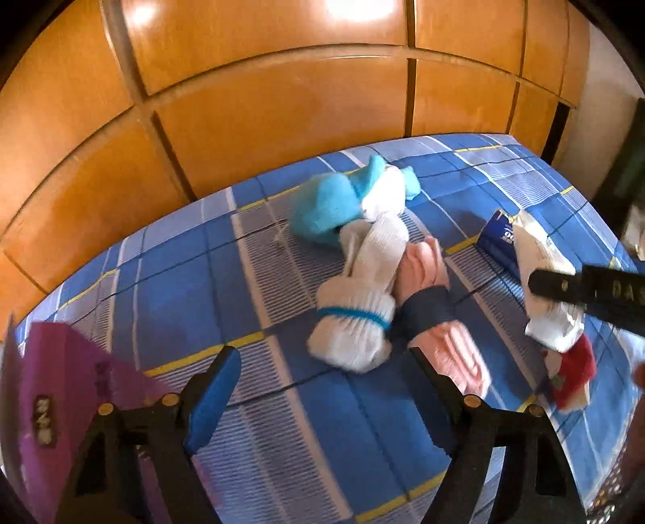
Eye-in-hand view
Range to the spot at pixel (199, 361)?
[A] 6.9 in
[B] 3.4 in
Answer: A
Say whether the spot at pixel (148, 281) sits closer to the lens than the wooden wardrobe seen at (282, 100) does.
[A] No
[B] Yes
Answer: B
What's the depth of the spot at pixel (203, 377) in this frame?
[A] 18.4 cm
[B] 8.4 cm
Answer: B
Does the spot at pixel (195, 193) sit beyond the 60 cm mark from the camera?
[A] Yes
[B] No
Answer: B
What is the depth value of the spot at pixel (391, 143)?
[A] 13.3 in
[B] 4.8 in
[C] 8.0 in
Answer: A
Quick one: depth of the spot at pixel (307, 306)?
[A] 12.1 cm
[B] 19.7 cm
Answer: B
